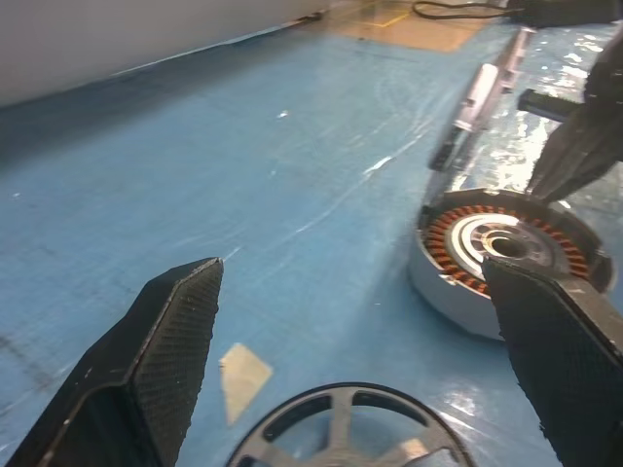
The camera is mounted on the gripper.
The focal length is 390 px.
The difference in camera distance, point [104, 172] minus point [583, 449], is ten inches.
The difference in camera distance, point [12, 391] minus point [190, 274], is three inches.
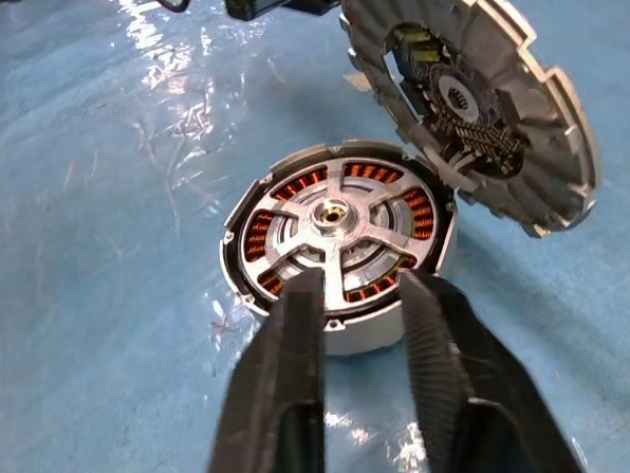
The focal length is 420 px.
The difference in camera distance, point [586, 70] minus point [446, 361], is seven inches.
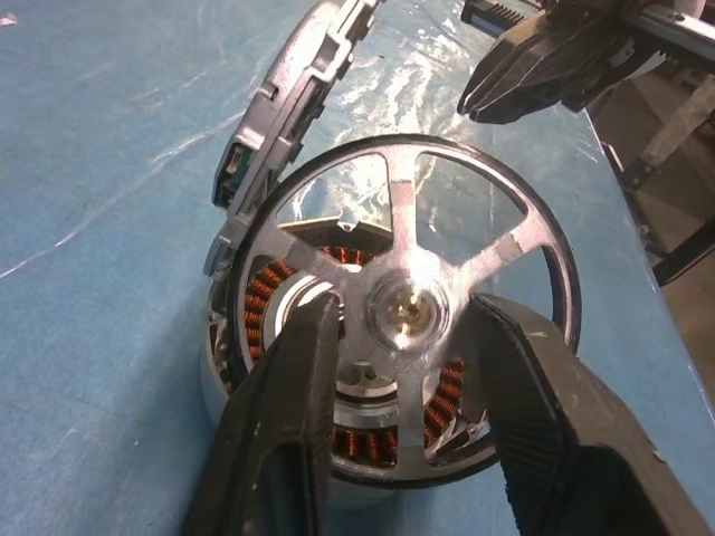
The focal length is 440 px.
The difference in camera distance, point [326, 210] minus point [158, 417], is four inches.
